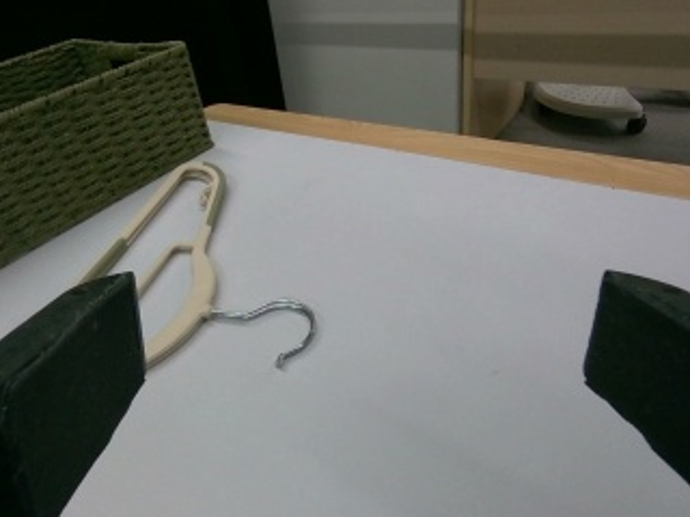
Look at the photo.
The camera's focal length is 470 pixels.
point [365, 106] vs point [497, 42] nearer: point [497, 42]
point [675, 141] z-depth: 164 centimetres
estimated depth of point [585, 306]: 29 centimetres
point [585, 306] → point [654, 384] length: 24 centimetres
larger camera distance point [654, 384] or point [604, 46]: point [604, 46]
distance point [497, 42] to point [44, 399]: 156 centimetres
point [44, 399] depth from viewpoint: 6 centimetres
